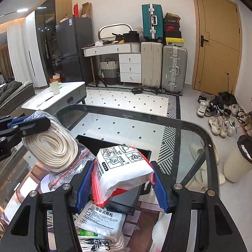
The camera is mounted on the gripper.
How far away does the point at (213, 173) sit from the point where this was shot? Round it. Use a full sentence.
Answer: In camera coordinates, the point at (213, 173) has a depth of 24 centimetres.
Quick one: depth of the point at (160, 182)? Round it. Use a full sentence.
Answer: Measured from the camera, the point at (160, 182) is 8 centimetres away.
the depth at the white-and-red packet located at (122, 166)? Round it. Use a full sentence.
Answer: The distance from the camera to the white-and-red packet located at (122, 166) is 9 centimetres.
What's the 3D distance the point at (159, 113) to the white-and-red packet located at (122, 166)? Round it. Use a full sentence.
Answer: The white-and-red packet located at (122, 166) lies at a distance from the point at (159, 113) of about 120 centimetres.
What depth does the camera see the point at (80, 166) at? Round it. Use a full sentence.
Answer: In camera coordinates, the point at (80, 166) has a depth of 14 centimetres.
